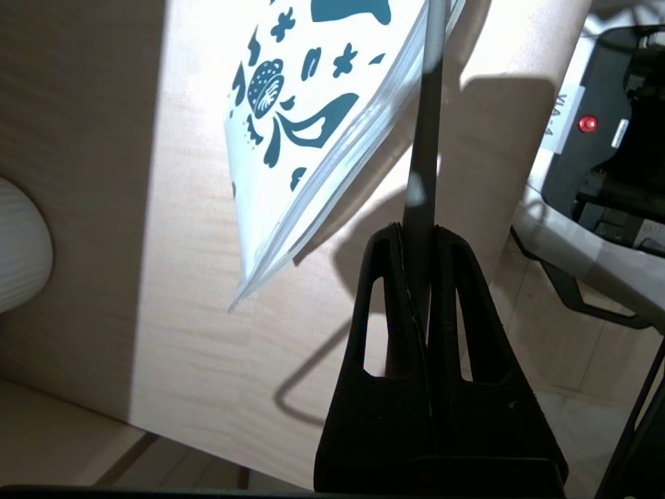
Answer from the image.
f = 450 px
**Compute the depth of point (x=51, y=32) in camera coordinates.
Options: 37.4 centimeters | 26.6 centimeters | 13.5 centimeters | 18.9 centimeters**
26.6 centimeters

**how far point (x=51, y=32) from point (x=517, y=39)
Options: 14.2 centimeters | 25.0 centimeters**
25.0 centimeters

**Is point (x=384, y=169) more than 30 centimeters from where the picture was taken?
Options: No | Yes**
No

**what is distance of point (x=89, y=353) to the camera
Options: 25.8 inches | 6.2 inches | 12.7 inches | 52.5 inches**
12.7 inches

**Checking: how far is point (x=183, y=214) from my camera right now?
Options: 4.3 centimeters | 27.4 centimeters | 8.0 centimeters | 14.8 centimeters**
27.4 centimeters

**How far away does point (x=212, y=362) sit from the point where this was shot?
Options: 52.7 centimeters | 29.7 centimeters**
29.7 centimeters

